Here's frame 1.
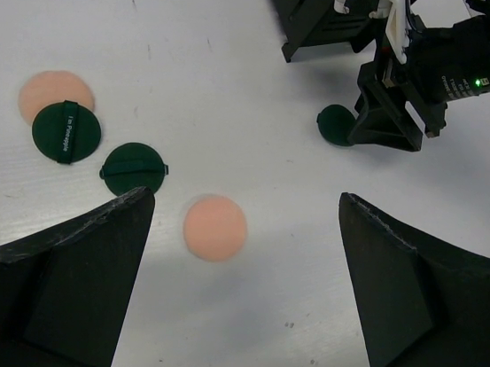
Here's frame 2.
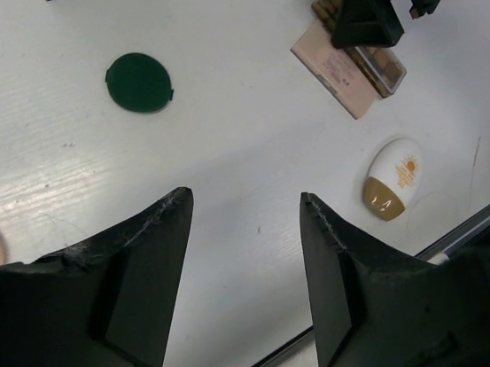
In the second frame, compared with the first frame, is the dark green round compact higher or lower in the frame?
higher

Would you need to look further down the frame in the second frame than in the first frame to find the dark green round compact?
no

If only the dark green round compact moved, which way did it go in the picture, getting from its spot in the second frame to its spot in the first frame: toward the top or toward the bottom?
toward the bottom

